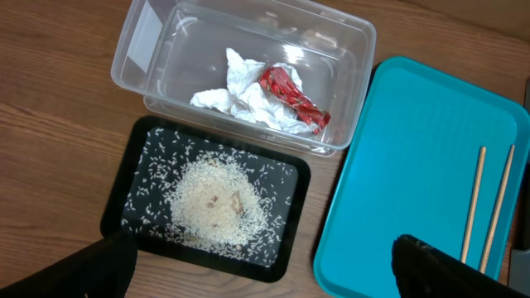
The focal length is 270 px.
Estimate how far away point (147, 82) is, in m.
0.41
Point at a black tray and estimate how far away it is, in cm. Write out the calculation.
Position in the image: (249, 269)
Opposite edges: (118, 174), (296, 225)
Apparent span = √((296 - 118)² + (225 - 174)²) = 185 px
True span ≈ 28.5 cm
Depth = focal length × true span / apparent span = 270 × 28.5 / 185 = 41.6 cm
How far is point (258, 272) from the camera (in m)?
0.42
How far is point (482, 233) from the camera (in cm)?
46.0
